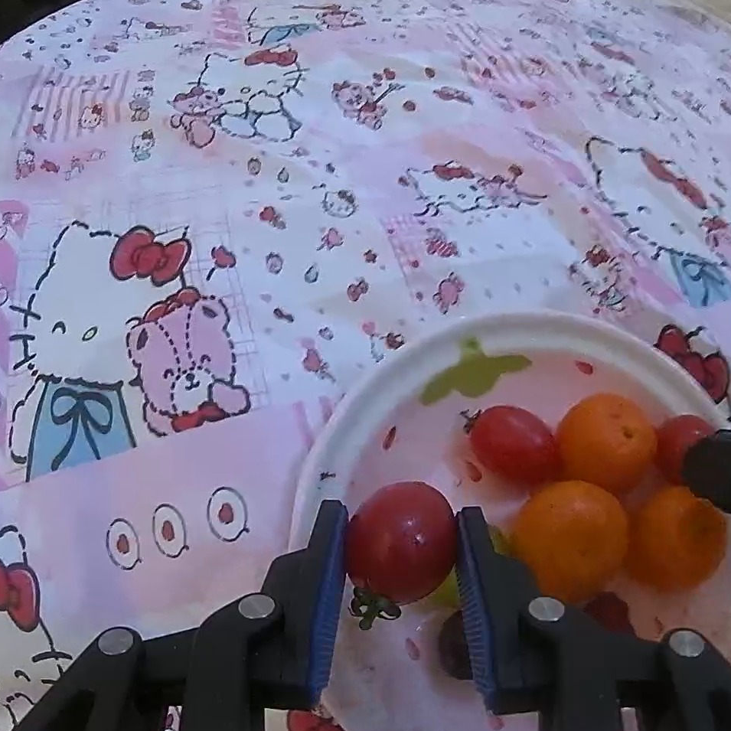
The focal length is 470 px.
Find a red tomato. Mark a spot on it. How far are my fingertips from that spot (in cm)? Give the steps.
Where the fingertips would meet: at (397, 522), depth ≈ 13.1 cm
Red tomato: at (399, 541), depth ≈ 10.6 cm
Forward = object depth − fingertip depth = 10.6 − 13.1 = -2.5 cm
Right of the fingertips ≈ 0.1 cm
Down from the fingertips ≈ -0.2 cm
Total distance = √(forward² + right² + down²) = √((-2.5)² + 0.1² + (-0.2)²) = 2.5 cm
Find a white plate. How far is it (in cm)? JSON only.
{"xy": [364, 398], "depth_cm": 17.0}
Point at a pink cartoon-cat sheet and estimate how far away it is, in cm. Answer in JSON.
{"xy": [165, 137], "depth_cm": 22.5}
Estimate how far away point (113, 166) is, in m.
0.21
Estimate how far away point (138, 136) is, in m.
0.22
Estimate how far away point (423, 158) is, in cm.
24.7
